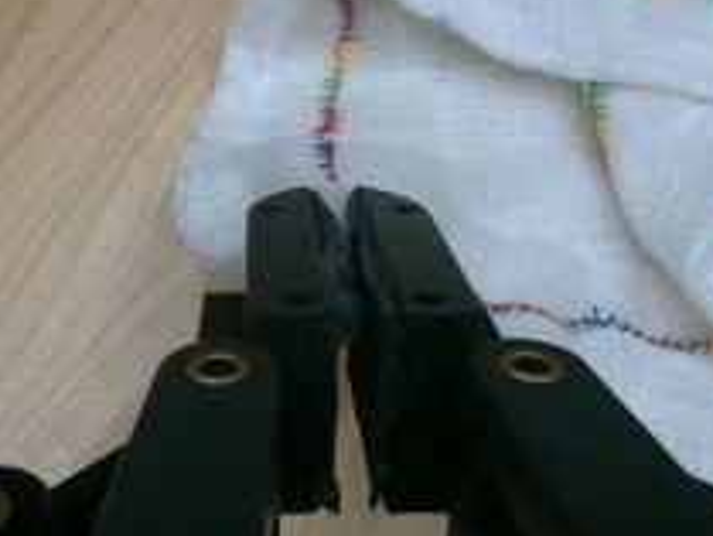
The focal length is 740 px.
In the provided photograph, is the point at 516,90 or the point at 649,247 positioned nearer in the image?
the point at 649,247

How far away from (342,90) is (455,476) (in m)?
0.101

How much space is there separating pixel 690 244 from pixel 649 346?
19mm

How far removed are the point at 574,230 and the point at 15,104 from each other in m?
0.125

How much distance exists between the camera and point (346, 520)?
12.4cm

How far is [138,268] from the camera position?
0.145 metres

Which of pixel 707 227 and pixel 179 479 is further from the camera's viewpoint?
pixel 707 227

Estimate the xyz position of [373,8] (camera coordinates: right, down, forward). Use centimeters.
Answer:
(0.3, -5.7, 16.3)

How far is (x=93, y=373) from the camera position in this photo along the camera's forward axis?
133 millimetres

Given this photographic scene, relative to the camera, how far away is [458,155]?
15.9 centimetres

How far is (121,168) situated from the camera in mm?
157

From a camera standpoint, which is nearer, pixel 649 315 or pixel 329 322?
pixel 329 322

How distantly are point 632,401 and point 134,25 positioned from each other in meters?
0.139

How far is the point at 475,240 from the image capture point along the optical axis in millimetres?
142

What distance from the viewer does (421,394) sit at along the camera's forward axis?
0.085 m

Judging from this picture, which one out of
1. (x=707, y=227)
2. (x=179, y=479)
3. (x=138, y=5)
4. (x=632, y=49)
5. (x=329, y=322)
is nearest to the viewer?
(x=179, y=479)

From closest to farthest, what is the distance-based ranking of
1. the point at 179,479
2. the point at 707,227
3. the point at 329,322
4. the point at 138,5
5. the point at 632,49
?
1. the point at 179,479
2. the point at 329,322
3. the point at 707,227
4. the point at 632,49
5. the point at 138,5

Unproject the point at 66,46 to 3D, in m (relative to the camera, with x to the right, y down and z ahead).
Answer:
(-0.070, -0.054, 0.174)

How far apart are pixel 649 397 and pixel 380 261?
57mm

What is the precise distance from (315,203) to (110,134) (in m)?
0.066

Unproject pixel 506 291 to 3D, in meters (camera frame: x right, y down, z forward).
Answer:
(0.026, 0.004, 0.134)

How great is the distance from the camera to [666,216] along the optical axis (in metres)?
0.140

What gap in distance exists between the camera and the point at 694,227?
136 mm
